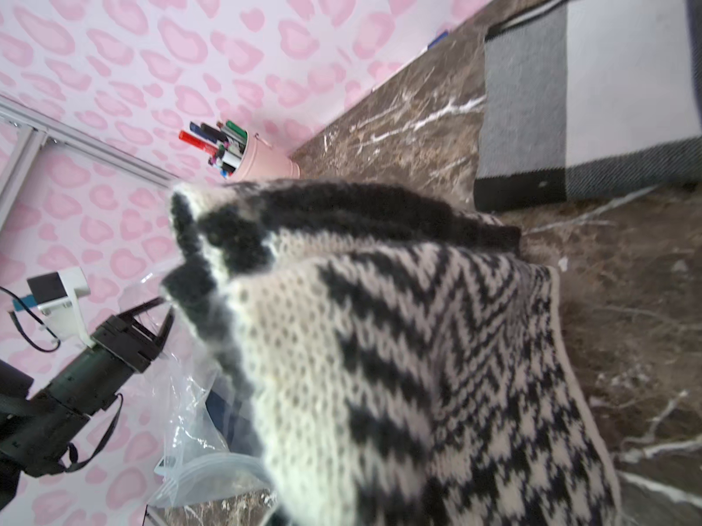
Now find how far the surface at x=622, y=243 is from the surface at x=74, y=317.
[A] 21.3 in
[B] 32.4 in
A
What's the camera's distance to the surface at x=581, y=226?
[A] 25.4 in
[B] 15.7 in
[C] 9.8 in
C
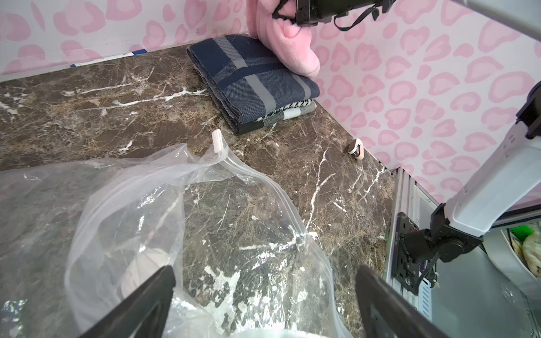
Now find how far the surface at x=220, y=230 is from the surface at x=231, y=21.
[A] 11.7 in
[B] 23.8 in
B
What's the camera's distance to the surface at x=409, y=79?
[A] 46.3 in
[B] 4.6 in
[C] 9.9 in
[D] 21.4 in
D
